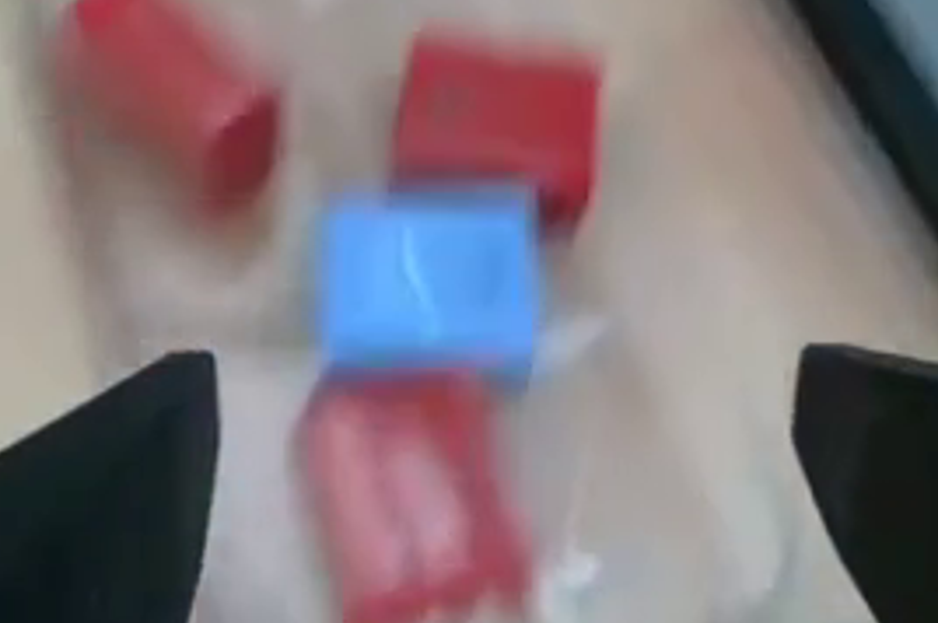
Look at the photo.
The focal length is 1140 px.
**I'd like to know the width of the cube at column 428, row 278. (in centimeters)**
5.7 cm

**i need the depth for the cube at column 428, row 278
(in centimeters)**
It's 28.7 cm away.

